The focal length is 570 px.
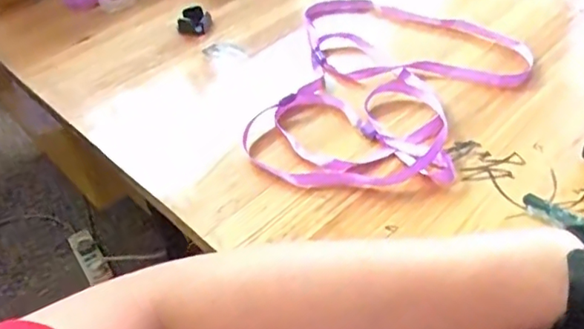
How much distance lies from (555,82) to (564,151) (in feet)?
0.29

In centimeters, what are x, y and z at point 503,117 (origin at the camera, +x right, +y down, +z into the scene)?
(16.6, -3.7, 45.2)

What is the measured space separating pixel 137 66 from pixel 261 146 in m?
0.24

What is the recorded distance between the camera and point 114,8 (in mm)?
710

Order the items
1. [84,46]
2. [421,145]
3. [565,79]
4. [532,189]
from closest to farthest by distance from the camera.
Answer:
[532,189], [421,145], [565,79], [84,46]

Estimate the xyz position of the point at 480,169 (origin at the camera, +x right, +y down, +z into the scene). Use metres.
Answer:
(0.134, 0.004, 0.410)

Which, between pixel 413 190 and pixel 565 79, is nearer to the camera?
pixel 413 190

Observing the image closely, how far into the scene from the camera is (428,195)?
397 mm

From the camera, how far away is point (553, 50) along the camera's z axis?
51.1 cm

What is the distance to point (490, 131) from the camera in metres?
0.44

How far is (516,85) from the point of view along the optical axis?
1.582ft

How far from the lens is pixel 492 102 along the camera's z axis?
468 millimetres

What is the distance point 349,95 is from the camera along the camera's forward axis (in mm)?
492

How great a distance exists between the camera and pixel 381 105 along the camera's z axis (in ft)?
1.58

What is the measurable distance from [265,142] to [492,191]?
175mm

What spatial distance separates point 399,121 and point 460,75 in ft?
0.27

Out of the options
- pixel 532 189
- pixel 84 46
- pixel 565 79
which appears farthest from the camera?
pixel 84 46

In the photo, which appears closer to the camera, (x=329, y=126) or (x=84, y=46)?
(x=329, y=126)

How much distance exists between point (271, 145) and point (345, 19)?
0.22m

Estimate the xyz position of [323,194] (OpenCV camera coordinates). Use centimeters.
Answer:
(2.2, 2.1, 41.0)

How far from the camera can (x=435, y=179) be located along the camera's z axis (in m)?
0.40

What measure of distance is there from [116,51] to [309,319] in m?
0.51

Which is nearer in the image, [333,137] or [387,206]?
[387,206]
